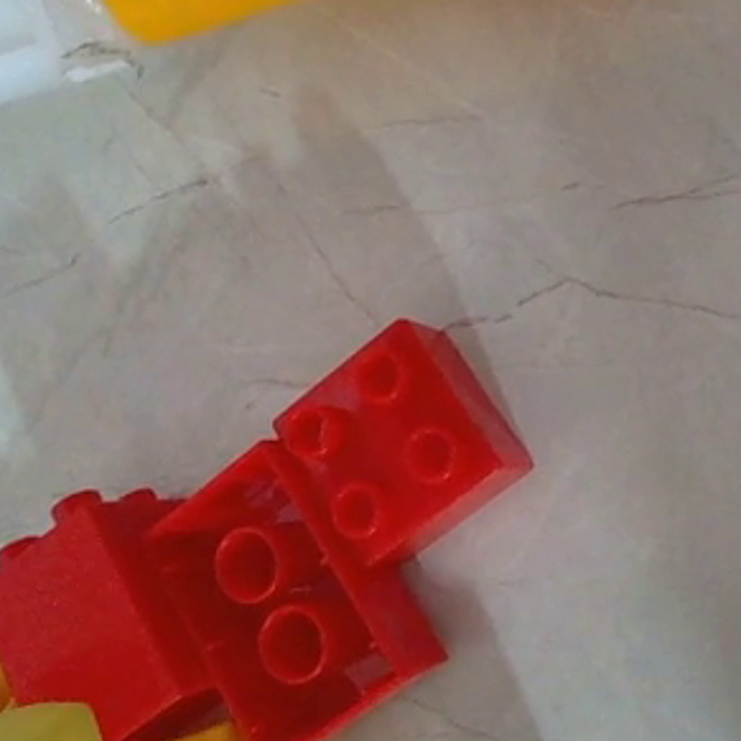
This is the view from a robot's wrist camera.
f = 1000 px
1. Left or right: which way does the red lego at (75, 614) travel to reach the red block at (403, 446) in this shot?
right
2. In image coordinates, must the red block at (403, 446) move up or down to reach the red lego at (75, 614)?
down
3. Quick one: the red block at (403, 446) narrower than 0.66in? Write 1 for yes and 0 for no.
0
